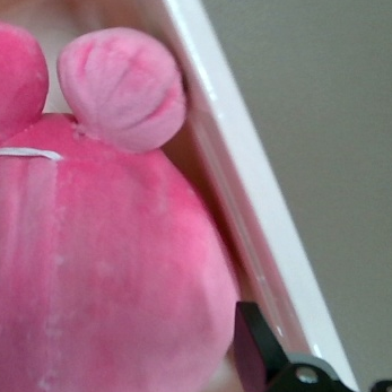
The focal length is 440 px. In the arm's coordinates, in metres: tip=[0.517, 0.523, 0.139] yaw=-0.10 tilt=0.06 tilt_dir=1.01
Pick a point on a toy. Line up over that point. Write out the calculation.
Toy: pixel (59, 254)
Where the gripper would land: (111, 301)
Offset right in the image ≈ -0.020 m
Offset up in the image ≈ 0.018 m
Image right, in the arm's axes = (cos(yaw), sin(yaw)) = (cos(-0.10), sin(-0.10)) = (0.995, -0.100)
Image up, in the arm's axes = (-sin(yaw), cos(yaw)) = (0.100, 0.995)
Move = offset right * image right + offset up * image up = -0.020 * (0.995, -0.100) + 0.018 * (0.100, 0.995) = (-0.018, 0.020) m
Goal = tip + move = (0.517, 0.523) + (-0.018, 0.020) = (0.499, 0.543) m
Length of the move = sqrt((-0.018)^2 + 0.020^2) = 0.027 m
Lined up before the move (within 0.02 m)? 0.027 >= 0.02, so no
